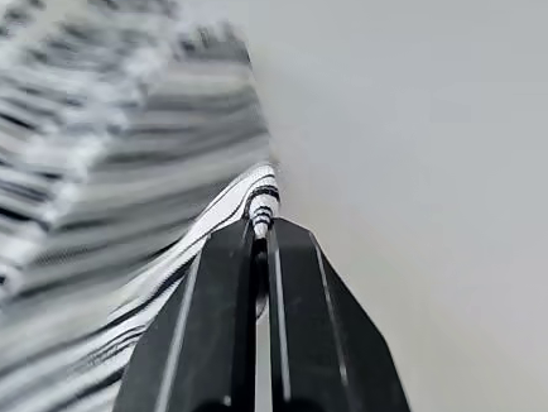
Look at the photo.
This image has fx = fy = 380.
Q: Looking at this photo, what's the depth of the spot at pixel (315, 326)? Give it in cm. Digits only.
A: 6.2
Q: Looking at this photo, what's the depth of the spot at pixel (384, 341)? Give it in cm. Digits only.
A: 6.3
Q: Looking at this photo, what's the depth of the spot at pixel (147, 288)? Give it in cm. Digits only.
A: 12.0
Q: Looking at this photo, what's the depth of the spot at pixel (289, 296)? Give it in cm. Digits only.
A: 6.7
